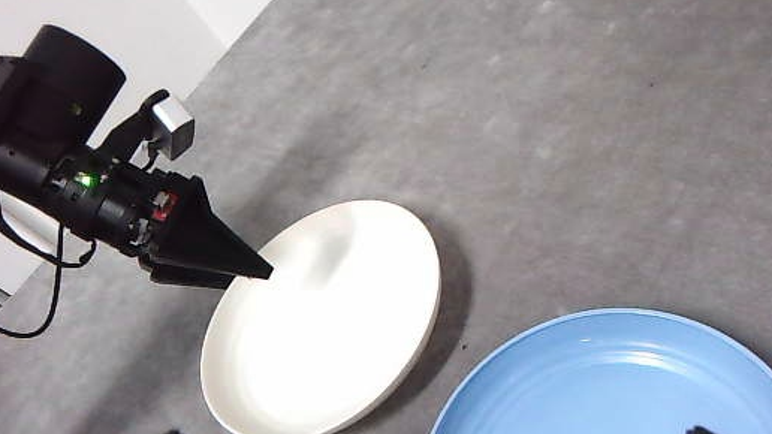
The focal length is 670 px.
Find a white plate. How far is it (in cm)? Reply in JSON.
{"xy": [311, 343], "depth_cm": 49.6}
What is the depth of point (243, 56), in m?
0.82
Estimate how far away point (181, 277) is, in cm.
48.3
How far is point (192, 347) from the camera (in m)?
0.56
